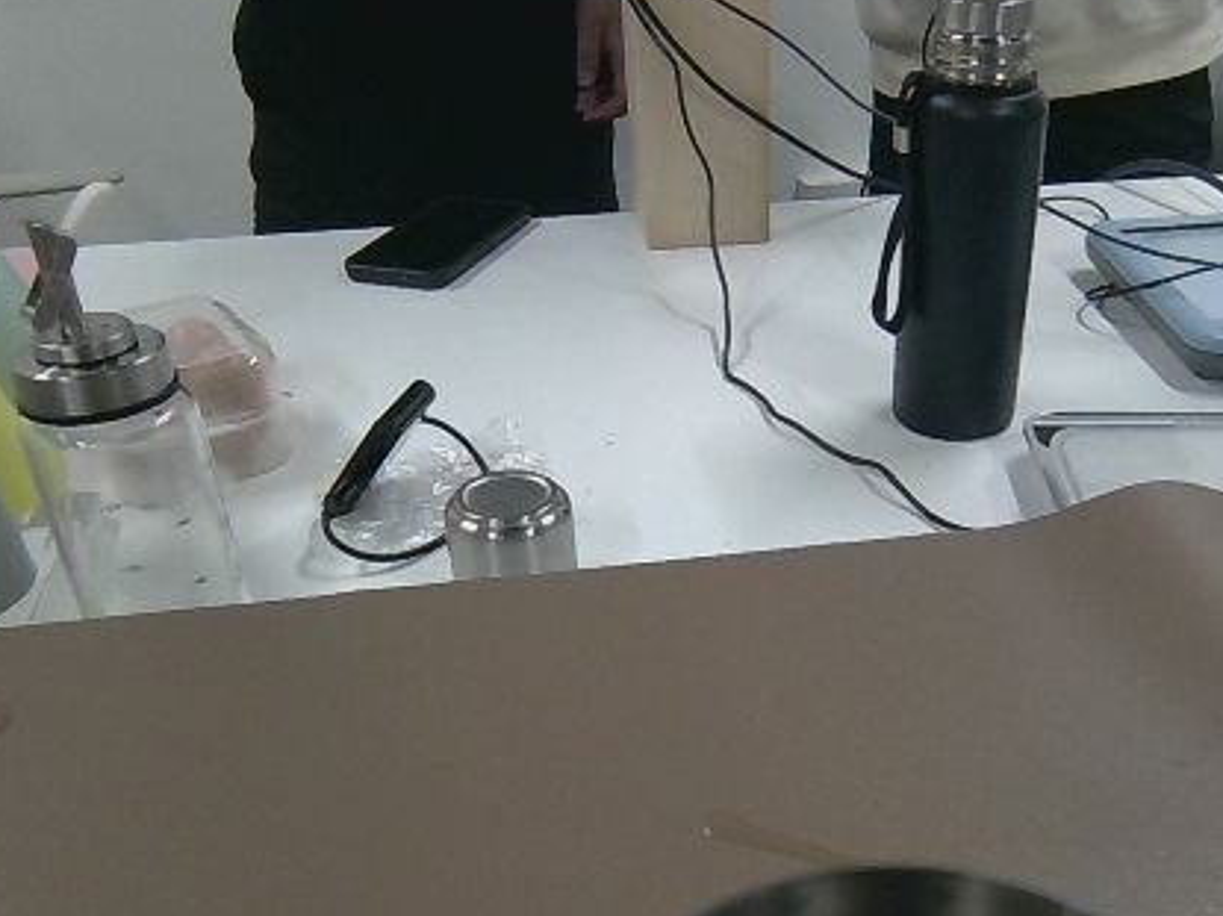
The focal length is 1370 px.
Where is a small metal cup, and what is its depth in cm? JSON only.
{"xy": [508, 519], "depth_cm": 59.8}
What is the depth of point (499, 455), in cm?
73.2
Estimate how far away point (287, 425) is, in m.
0.754
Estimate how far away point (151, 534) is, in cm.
48.0
